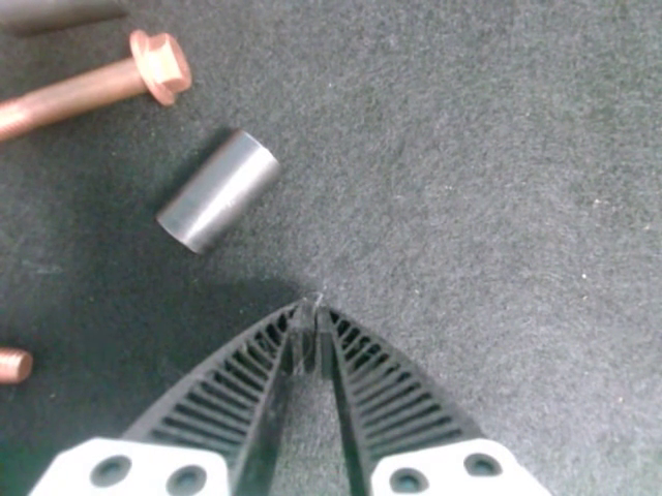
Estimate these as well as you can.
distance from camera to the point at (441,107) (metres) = 0.147
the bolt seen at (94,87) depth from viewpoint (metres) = 0.136
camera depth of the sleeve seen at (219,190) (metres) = 0.127
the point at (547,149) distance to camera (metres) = 0.146
